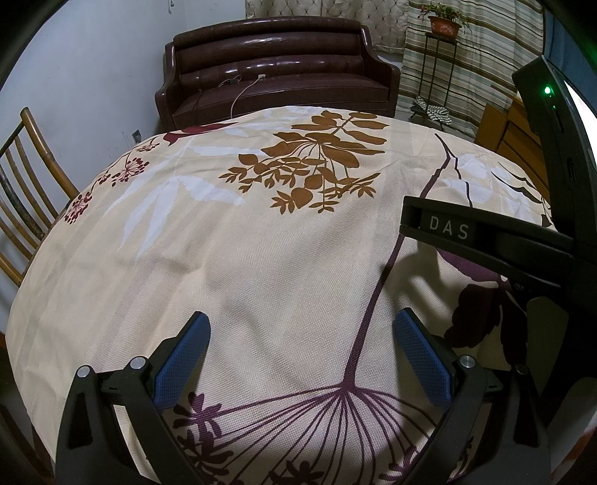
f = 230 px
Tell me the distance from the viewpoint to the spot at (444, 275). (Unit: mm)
About 123 mm.
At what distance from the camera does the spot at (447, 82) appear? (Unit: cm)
I'd estimate 135.6 cm.
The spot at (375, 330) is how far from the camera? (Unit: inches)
It's 4.2 in away.
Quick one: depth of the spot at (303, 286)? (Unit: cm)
Looks like 12.2 cm.
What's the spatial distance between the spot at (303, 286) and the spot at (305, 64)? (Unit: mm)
It's about 2120 mm.
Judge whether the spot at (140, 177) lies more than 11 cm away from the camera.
yep
